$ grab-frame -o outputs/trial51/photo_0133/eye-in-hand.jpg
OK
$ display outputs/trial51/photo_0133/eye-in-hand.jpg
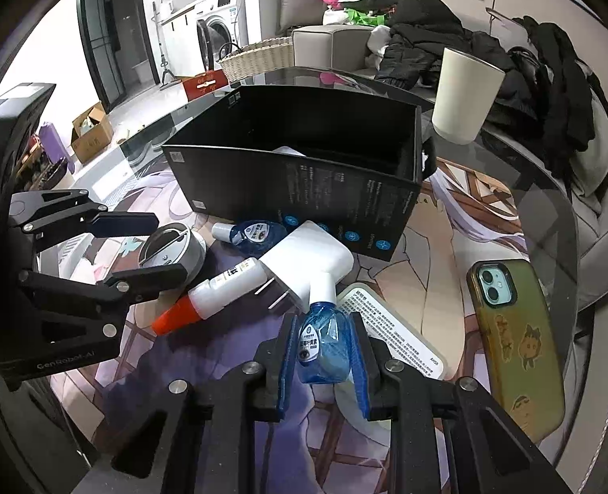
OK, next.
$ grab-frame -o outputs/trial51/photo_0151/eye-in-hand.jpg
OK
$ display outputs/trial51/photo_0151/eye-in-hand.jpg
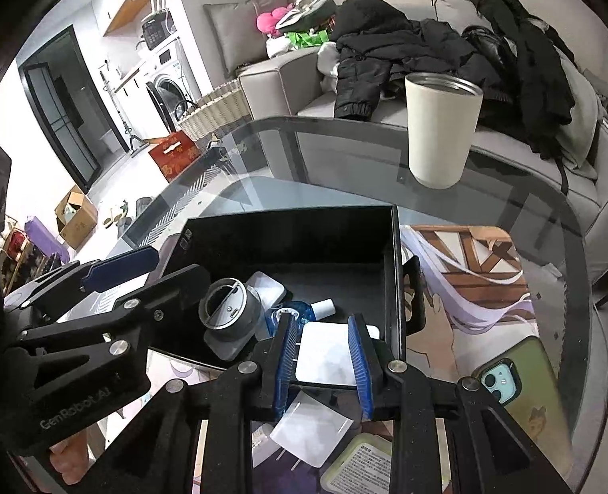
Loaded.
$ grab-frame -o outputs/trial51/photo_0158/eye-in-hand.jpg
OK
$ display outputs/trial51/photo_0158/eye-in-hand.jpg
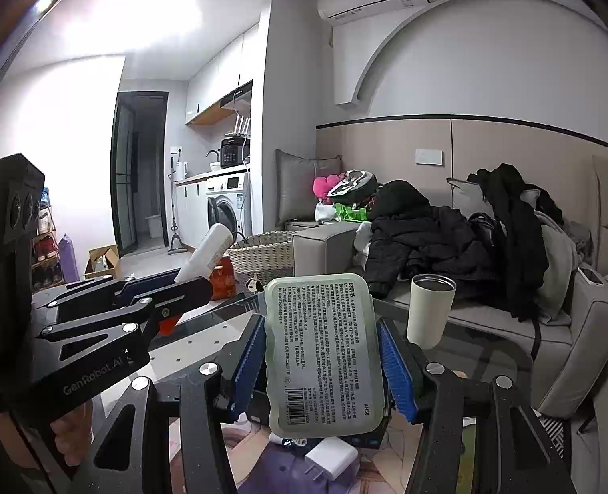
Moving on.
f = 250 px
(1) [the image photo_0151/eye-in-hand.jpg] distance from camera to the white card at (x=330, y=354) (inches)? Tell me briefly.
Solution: Roughly 6.0 inches from the viewpoint.
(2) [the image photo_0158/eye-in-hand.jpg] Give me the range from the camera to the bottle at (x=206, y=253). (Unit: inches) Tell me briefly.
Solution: I'd estimate 6.0 inches.
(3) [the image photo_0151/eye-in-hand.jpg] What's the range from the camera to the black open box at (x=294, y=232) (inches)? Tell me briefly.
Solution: Approximately 7.7 inches.
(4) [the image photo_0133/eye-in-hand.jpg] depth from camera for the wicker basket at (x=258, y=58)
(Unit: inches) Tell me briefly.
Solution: The camera is 32.9 inches from the wicker basket at (x=258, y=58).
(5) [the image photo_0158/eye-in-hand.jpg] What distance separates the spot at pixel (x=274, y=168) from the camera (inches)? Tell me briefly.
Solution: 61.7 inches from the camera.
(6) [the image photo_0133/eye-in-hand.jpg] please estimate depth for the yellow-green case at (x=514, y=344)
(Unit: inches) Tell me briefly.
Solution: Somewhere near 4.5 inches.
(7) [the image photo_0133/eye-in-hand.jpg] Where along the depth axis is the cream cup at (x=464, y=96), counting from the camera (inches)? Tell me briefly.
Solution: It's 8.3 inches away.
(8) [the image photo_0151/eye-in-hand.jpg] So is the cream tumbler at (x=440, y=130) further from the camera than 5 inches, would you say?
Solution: yes
